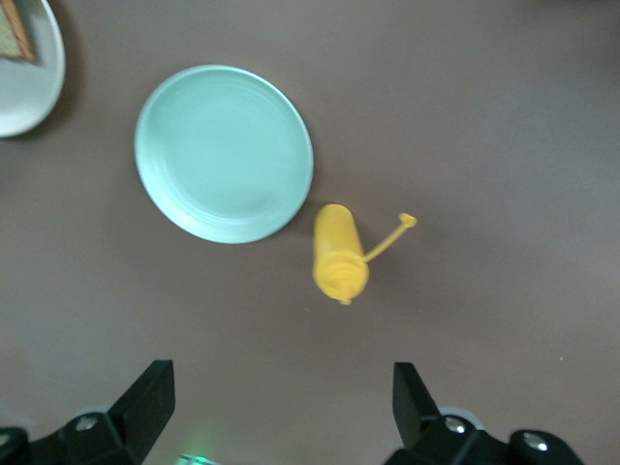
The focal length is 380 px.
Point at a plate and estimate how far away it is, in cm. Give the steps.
Position in the image: (225, 162)
Opposite edges: (136, 154), (312, 154)
Size in the image = 312 - 136 = 176 px
Actual size ~ 19.8 cm
Distance = focal length * actual size / size in the image = 380 * 19.8 / 176 = 42.8 cm
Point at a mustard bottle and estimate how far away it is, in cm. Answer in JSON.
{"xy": [341, 262], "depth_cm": 33.6}
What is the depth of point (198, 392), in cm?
58.7
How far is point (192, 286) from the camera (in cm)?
51.4
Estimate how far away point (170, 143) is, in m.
0.430
